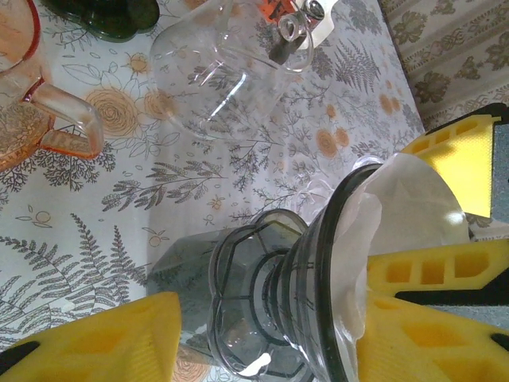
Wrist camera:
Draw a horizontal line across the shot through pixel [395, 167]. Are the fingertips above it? No
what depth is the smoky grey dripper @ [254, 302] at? 6 inches
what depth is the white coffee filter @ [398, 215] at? 5 inches
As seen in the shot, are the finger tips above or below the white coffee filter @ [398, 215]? Below
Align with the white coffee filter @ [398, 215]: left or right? Right
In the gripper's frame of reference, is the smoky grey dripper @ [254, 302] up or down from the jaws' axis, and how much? Down: 2 inches
